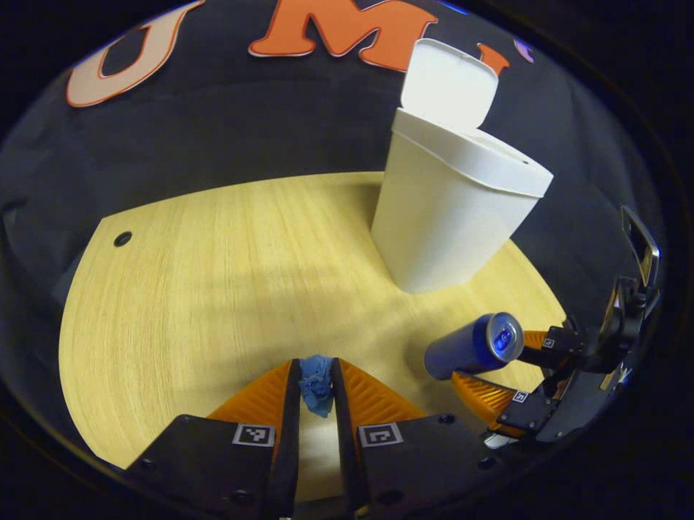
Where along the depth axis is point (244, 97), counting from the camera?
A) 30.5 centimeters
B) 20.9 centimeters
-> A)
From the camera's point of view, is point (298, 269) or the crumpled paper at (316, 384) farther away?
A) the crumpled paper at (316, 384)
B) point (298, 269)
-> B)
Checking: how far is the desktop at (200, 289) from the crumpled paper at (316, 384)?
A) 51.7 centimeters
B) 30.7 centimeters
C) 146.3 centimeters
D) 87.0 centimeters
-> B)
